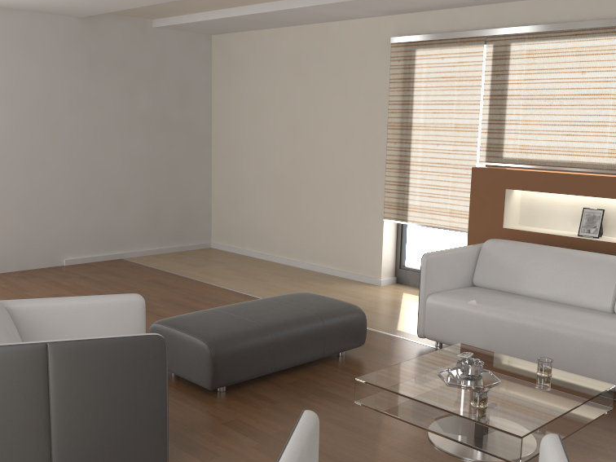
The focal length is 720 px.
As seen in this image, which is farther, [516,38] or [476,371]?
[516,38]

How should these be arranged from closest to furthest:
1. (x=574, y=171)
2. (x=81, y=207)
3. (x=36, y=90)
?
(x=574, y=171), (x=36, y=90), (x=81, y=207)

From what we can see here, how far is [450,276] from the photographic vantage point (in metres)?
5.16

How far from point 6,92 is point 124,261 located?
81.7 inches

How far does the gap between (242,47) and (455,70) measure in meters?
2.89

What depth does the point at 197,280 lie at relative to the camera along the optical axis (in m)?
6.97

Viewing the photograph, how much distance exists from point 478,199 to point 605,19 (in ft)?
5.37

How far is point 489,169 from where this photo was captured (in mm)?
5895

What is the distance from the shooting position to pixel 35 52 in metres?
7.08

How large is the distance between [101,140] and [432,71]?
140 inches

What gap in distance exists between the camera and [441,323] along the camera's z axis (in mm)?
4893

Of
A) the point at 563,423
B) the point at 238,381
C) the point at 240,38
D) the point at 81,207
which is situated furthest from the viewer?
the point at 240,38

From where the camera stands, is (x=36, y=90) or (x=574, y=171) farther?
(x=36, y=90)

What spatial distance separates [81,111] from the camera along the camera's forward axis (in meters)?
7.47

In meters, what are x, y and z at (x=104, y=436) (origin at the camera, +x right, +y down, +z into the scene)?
(-0.82, 0.83, 2.91)

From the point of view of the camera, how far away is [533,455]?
9.81 ft

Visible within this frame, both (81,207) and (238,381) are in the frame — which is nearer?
(238,381)

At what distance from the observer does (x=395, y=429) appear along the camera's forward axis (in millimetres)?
3640

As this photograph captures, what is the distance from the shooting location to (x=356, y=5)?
6111mm

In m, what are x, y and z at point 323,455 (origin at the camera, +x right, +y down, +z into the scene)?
(0.07, 1.05, 3.33)

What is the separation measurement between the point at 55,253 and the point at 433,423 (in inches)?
210

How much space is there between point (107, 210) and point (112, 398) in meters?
5.18

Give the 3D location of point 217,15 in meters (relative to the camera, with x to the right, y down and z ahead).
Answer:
(-0.88, -2.10, 7.12)
